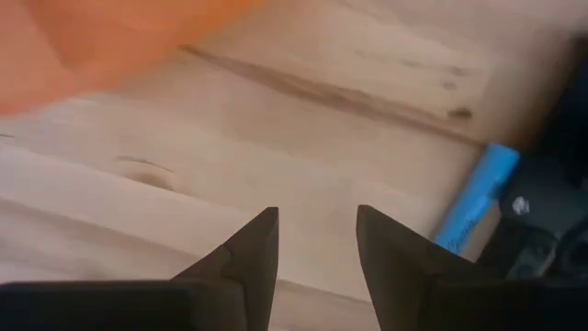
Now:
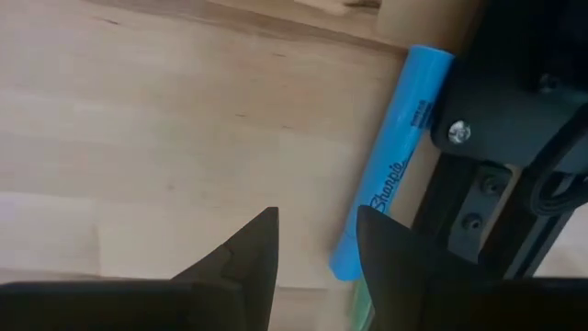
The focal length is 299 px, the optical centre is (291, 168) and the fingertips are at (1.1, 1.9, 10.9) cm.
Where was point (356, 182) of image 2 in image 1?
[434, 228]
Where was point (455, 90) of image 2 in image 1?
[520, 177]
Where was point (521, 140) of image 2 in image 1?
[566, 217]
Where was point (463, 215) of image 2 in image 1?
[518, 265]
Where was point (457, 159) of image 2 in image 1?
[515, 223]
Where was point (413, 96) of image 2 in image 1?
[488, 176]
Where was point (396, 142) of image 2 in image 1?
[471, 205]
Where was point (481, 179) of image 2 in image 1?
[534, 241]
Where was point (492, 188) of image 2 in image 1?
[541, 249]
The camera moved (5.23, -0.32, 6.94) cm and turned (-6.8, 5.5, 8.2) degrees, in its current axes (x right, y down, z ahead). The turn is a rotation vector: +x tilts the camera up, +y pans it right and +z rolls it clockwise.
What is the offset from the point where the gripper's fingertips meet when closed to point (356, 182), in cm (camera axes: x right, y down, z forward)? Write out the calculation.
Same point in image 1: (434, 228)
Lens distortion: small
With the camera's turn undone = (434, 228) rotated by (6.8, -5.5, -8.2) degrees = (403, 172)
Disparity in x = 403 - 356 = 47 px
Pixels from centre = 403 - 291 = 112 px
Depth = (focal length · move right - pixels from centre · move ahead) / disparity = (299 · 5.23 - 112 · 6.94) / 47 = (1563.77 - 777.28) / 47 = 786.49 / 47 = 16.7 cm
Right of the camera = (x - centre x) · depth / focal length = (356 - 291) · 16.7 / 299 = 3.6 cm
Down from the camera = (y - centre y) · depth / focal length = (182 - 168) · 16.7 / 299 = 0.8 cm
From the fingertips = (right, down, depth) - fingertips = (3.6, 0.8, 16.7) - (1.1, 1.9, 10.9) = (2.5, -1.1, 5.8) cm
Between the fingers? no
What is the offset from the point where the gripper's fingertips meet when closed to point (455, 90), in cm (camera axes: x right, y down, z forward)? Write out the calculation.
Same point in image 1: (520, 177)
Lens distortion: small
With the camera's turn undone = (520, 177) rotated by (6.8, -5.5, -8.2) degrees = (476, 113)
Disparity in y = 113 - 90 = 23 px
Pixels from centre = 113 - 168 = -55 px
Depth = (focal length · move down - pixels from centre · move ahead) / disparity = (299 · (-0.32) - (-55) · 6.94) / 23 = (-95.68 - (-381.7)) / 23 = 286.02 / 23 = 12.4 cm
Right of the camera = (x - centre x) · depth / focal length = (455 - 291) · 12.4 / 299 = 6.8 cm
Down from the camera = (y - centre y) · depth / focal length = (90 - 168) · 12.4 / 299 = -3.2 cm
From the fingertips = (right, down, depth) - fingertips = (6.8, -3.2, 12.4) - (1.1, 1.9, 10.9) = (5.7, -5.1, 1.5) cm
Between the fingers? no
